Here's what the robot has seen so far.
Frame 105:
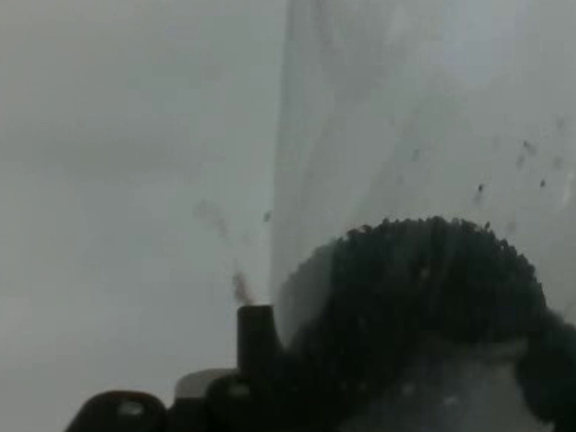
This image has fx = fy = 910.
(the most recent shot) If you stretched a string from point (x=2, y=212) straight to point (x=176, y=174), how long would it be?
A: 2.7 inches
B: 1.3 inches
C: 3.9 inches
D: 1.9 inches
A: 2.7 inches
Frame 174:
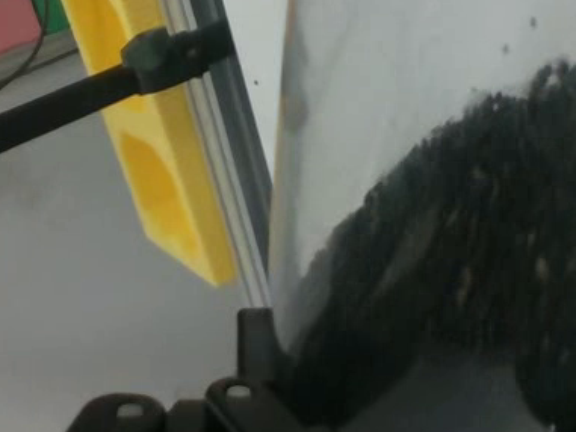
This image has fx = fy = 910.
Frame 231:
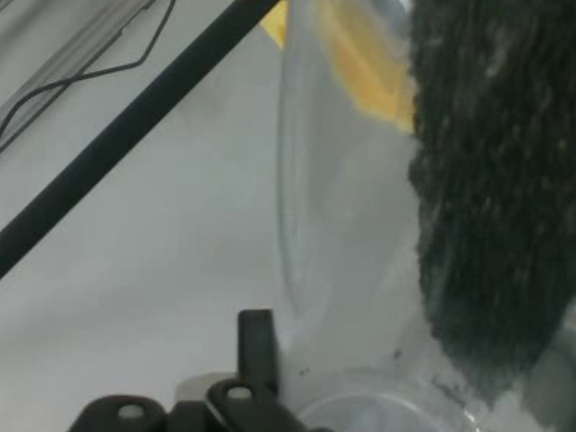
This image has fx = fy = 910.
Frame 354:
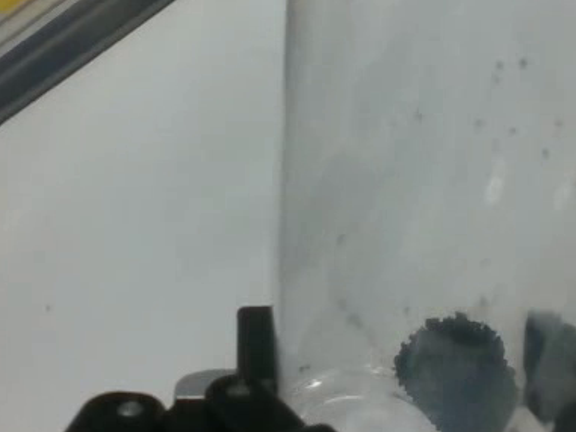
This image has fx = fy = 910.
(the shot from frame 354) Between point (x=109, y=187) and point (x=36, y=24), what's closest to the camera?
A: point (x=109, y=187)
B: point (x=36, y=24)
A: point (x=109, y=187)
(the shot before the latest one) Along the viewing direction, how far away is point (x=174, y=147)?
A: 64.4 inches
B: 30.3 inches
A: 64.4 inches
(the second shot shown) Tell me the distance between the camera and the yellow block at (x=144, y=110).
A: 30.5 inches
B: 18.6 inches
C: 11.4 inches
A: 30.5 inches
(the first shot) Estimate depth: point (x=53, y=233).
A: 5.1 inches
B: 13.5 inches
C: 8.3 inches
B: 13.5 inches
